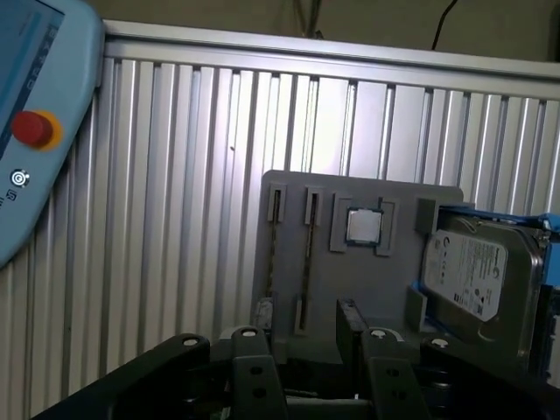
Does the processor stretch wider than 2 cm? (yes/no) Yes.
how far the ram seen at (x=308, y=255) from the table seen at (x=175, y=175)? 15.9 cm.
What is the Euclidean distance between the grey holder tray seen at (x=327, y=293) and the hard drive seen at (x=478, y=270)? 14.5 cm.
